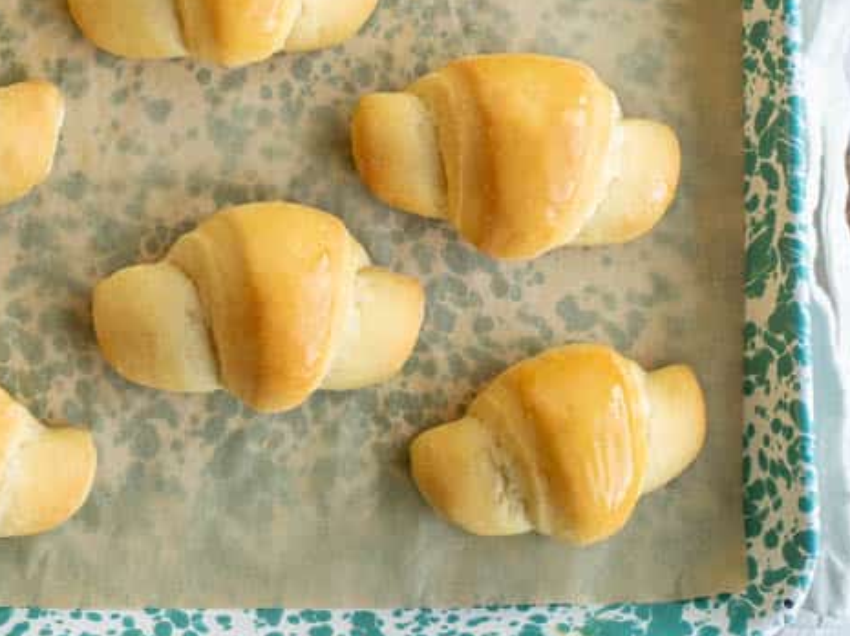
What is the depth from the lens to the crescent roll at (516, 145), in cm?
83.1
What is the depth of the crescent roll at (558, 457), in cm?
82.7
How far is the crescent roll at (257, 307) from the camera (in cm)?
82.8
